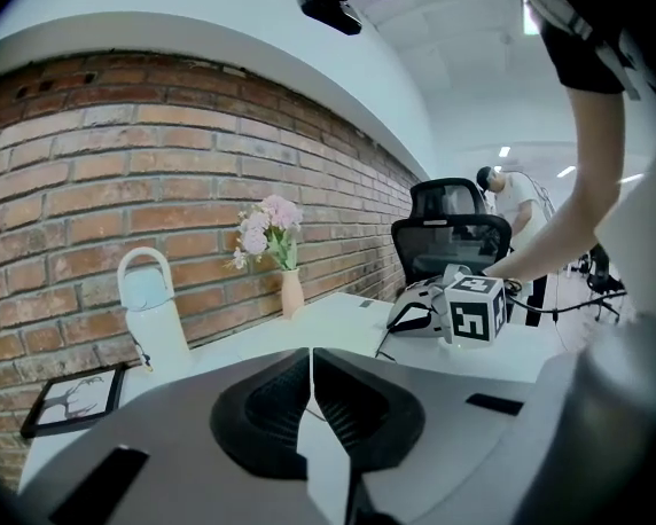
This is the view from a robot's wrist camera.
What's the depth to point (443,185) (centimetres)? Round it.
I'd say 58 cm.

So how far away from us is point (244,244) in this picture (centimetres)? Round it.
Estimated at 28 cm.

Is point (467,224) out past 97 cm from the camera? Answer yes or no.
no

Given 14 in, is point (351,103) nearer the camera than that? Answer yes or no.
no

